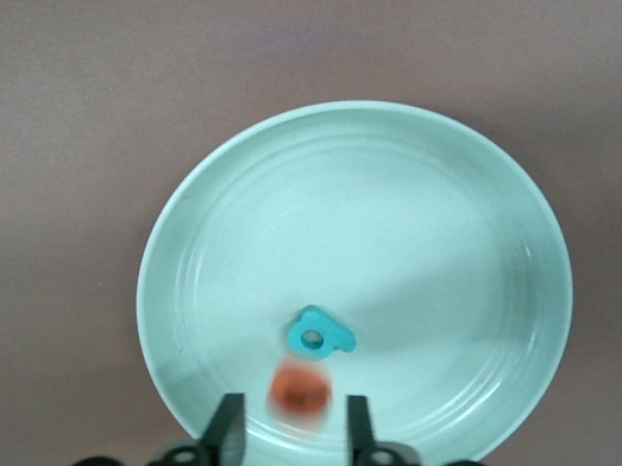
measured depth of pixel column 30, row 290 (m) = 0.232
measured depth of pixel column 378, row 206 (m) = 0.216
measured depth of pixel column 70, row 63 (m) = 0.206
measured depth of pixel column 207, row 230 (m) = 0.215
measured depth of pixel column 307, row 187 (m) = 0.213
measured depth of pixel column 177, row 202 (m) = 0.195
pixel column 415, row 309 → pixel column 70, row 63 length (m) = 0.194
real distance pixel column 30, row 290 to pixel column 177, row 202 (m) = 0.102
